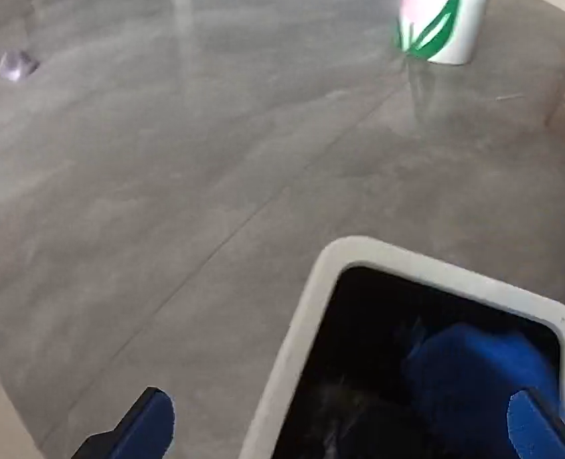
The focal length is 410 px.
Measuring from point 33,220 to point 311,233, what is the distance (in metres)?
0.507

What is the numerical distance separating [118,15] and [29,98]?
0.490 meters

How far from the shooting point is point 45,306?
1.834 ft

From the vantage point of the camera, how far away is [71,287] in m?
0.580

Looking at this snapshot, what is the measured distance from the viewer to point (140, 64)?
3.191 ft

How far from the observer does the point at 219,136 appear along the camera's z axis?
0.779 m

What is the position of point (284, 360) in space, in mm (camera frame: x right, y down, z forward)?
(0, 75, 228)

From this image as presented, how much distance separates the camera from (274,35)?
105.5 centimetres

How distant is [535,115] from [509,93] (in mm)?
96

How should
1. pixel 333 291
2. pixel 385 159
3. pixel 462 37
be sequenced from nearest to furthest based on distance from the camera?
pixel 333 291 < pixel 385 159 < pixel 462 37

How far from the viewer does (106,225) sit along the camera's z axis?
2.135 feet

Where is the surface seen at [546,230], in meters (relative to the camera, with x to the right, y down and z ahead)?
(0.478, -0.011, 0.644)

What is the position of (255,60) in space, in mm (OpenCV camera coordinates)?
(-76, -418, 962)

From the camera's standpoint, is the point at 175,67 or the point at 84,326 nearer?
the point at 84,326

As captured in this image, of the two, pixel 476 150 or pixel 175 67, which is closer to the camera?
pixel 476 150

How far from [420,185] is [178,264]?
43.1 cm

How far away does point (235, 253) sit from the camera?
24.14 inches

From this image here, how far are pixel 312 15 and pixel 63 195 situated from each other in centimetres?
89.0

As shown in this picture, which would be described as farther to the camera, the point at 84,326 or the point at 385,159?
the point at 385,159

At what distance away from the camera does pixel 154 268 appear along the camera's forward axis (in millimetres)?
598

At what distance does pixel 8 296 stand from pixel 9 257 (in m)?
0.081

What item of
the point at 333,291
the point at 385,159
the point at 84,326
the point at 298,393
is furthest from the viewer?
the point at 385,159

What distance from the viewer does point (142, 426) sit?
0.089 metres
